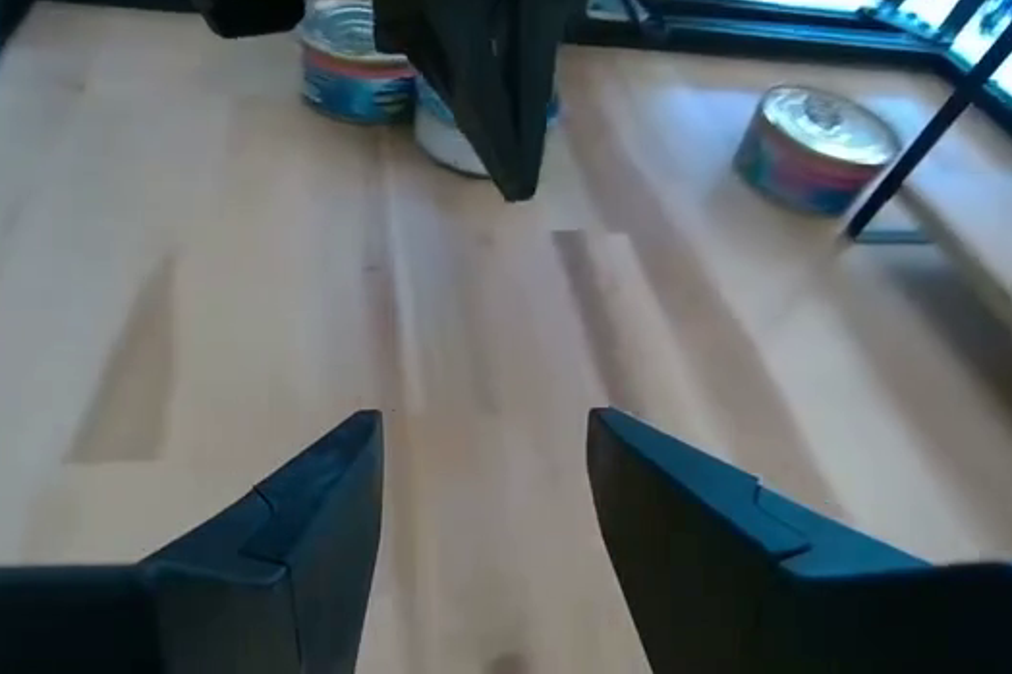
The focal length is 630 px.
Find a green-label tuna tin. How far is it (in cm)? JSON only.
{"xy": [819, 143], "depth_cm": 36.5}
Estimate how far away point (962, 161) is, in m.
0.46
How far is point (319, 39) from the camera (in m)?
0.36
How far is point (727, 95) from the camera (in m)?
0.47
